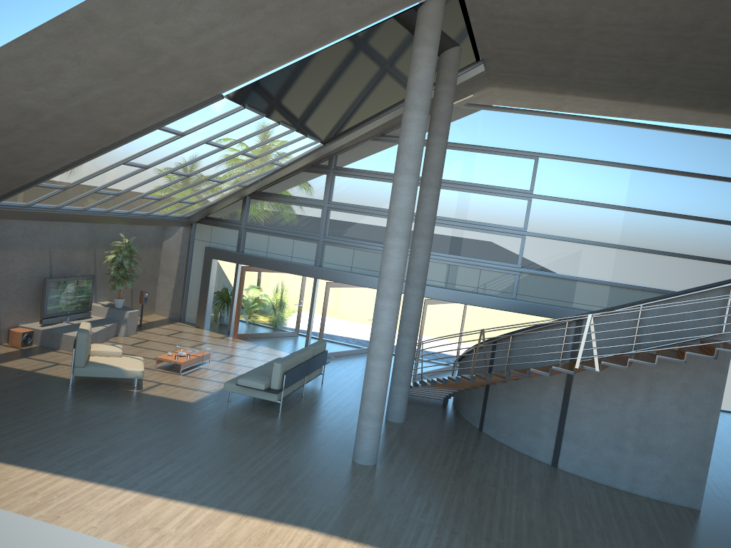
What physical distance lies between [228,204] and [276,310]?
320cm

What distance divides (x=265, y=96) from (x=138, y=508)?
21.4 feet

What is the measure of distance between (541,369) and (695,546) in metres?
3.04

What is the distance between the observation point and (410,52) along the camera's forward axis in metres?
10.7

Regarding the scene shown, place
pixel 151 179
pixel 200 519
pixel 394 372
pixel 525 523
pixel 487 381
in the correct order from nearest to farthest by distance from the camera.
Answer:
1. pixel 200 519
2. pixel 525 523
3. pixel 487 381
4. pixel 394 372
5. pixel 151 179

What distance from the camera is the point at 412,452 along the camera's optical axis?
10.4 metres

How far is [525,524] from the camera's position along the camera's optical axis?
834 centimetres

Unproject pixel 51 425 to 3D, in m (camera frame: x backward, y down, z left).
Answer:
(-9.35, 2.24, 4.64)

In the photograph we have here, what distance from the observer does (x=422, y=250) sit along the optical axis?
454 inches

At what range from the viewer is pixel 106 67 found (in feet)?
25.5

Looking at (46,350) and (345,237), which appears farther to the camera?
(345,237)

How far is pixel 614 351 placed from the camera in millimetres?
10071

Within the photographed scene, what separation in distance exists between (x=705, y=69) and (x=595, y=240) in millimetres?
4655

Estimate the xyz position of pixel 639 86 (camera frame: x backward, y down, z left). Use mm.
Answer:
(-12927, -3826, -5590)

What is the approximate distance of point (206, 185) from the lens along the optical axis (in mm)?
14641

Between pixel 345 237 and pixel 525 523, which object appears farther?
pixel 345 237

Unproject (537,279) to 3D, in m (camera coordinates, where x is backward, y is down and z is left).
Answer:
(-15.05, 0.13, -4.10)

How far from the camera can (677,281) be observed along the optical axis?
14761mm

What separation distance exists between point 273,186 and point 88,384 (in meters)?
7.38

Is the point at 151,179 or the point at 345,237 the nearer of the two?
the point at 151,179

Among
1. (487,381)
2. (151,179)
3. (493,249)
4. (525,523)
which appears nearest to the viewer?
(525,523)

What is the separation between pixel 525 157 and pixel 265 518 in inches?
415

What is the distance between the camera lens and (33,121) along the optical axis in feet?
28.0
